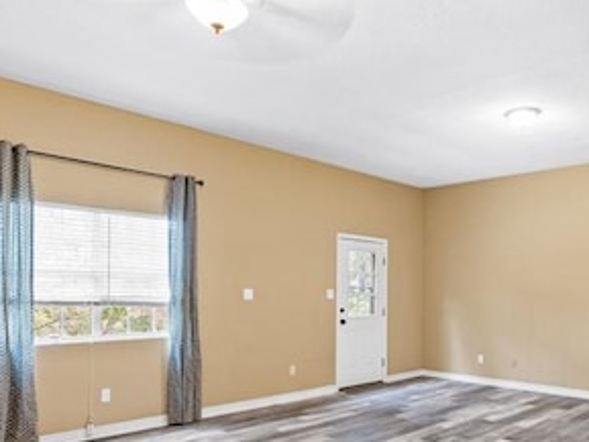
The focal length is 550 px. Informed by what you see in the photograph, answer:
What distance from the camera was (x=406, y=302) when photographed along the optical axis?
27.0 feet

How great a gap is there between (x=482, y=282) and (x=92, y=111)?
543 centimetres

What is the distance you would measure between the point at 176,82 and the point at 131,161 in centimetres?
114

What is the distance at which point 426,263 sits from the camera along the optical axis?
8562 millimetres

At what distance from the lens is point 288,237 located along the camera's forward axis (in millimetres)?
6789

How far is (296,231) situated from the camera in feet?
22.6

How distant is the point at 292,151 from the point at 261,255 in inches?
52.9

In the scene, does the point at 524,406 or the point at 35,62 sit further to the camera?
the point at 524,406

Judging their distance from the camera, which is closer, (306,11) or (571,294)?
(306,11)

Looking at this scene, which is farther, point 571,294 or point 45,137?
point 571,294

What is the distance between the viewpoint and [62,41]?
13.8 feet

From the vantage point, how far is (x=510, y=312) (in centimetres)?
724

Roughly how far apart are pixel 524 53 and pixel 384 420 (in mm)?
3654

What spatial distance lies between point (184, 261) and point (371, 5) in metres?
3.31

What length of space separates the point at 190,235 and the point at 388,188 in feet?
11.4

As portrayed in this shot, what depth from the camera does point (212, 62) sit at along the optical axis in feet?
14.3

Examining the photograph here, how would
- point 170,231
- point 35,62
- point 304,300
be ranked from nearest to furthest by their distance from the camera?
point 35,62 → point 170,231 → point 304,300

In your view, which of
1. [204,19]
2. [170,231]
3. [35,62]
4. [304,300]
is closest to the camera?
[204,19]

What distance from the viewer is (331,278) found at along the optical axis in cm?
722

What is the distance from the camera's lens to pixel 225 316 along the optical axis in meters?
6.07

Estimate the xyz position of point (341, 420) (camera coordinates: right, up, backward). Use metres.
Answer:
(0.50, -2.07, -5.42)

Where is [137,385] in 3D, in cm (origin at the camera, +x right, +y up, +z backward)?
(-147, -161, -536)

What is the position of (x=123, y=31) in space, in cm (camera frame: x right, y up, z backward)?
(-109, 122, -398)
